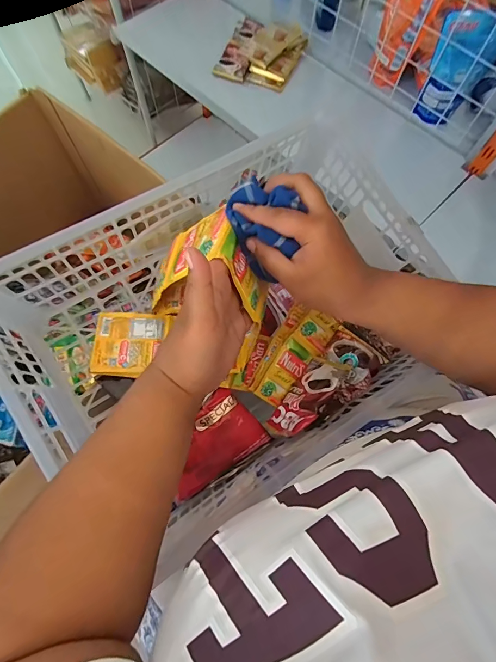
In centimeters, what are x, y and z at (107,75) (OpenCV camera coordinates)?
(-48.0, -87.3, 121.5)

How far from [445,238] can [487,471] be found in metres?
0.94

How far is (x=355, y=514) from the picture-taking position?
17.7 centimetres

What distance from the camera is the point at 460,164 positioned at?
0.80 meters

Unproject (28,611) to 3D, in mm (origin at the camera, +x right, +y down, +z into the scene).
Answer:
(-122, 156, 198)

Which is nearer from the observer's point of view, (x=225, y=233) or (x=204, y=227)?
(x=225, y=233)

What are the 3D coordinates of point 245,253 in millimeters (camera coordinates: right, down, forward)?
(-2, -73, 336)

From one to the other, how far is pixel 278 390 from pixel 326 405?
0.207 ft

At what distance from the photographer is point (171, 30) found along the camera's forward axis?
1025mm

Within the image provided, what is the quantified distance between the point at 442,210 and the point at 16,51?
2523 mm

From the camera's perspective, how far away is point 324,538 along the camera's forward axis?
0.566 feet

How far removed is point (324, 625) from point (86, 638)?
0.16m

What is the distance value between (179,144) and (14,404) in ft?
4.67

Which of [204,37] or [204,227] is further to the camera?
[204,37]

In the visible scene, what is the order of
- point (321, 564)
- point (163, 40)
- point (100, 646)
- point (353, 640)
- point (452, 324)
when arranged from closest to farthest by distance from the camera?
point (353, 640) < point (321, 564) < point (100, 646) < point (452, 324) < point (163, 40)

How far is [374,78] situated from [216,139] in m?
0.77

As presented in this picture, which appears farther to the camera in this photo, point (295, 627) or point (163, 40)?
point (163, 40)

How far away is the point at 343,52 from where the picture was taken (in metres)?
0.83

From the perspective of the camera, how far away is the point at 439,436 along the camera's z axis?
216mm

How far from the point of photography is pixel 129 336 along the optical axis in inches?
16.61

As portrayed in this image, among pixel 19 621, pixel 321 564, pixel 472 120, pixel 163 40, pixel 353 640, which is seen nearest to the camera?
pixel 353 640

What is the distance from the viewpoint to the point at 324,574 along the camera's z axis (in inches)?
6.19

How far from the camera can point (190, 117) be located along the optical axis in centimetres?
126.0
